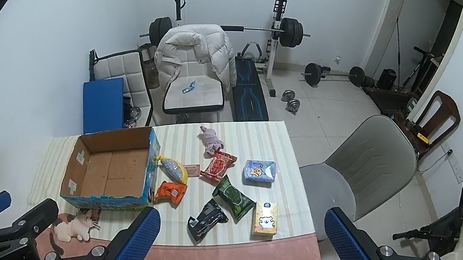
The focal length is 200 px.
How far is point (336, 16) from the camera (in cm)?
177.1
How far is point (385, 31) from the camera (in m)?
1.75
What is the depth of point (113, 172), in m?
0.60
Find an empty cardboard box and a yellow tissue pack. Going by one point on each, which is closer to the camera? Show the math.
Empty cardboard box: at (111, 171), depth: about 60.5 cm
Yellow tissue pack: at (265, 219), depth: about 52.5 cm
Comparison: 52.5 < 60.5
Closer: yellow tissue pack
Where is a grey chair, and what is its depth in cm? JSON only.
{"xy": [358, 171], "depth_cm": 90.0}
